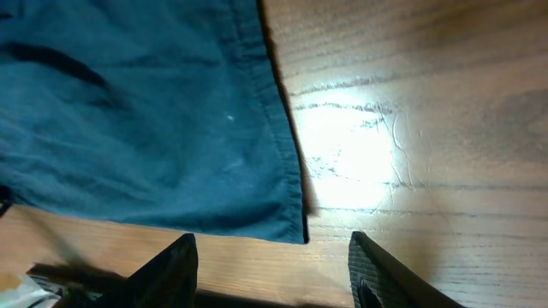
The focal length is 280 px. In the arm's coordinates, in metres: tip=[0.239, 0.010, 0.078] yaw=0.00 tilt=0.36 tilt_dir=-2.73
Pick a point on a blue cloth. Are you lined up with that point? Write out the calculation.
Blue cloth: at (147, 142)
Going straight down, the gripper lands at: (323, 131)
Offset right in the image ≈ -0.145 m
Offset up in the image ≈ -0.038 m
Image right, in the arm's axes = (cos(yaw), sin(yaw)) = (cos(0.00), sin(0.00)) = (1.000, 0.000)
Image up, in the arm's axes = (-sin(yaw), cos(yaw)) = (0.000, 1.000)
Move = offset right × image right + offset up × image up = -0.145 × (1.000, 0.000) + (-0.038) × (0.000, 1.000) = (-0.145, -0.038) m
Target = tip + move = (0.239, 0.010) + (-0.145, -0.038) = (0.094, -0.028) m
Distance to move = √((-0.145)² + (-0.038)²) = 0.150 m
Lined up (within 0.02 m)? 0.150 ≥ 0.02, so no
